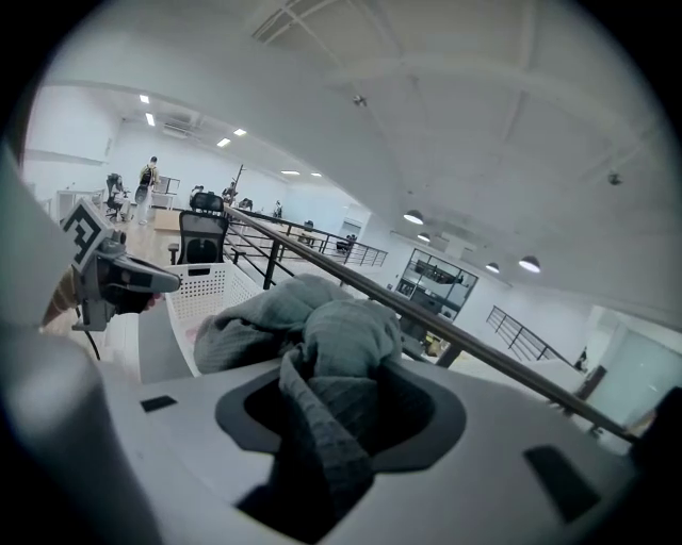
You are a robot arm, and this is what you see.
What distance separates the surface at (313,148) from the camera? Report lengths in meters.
2.428

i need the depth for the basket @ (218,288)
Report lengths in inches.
20.2

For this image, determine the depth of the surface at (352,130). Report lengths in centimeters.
249.1

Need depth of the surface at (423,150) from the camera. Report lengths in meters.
2.656

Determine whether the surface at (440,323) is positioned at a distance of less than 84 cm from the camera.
yes

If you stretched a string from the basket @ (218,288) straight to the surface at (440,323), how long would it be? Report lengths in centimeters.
93.0

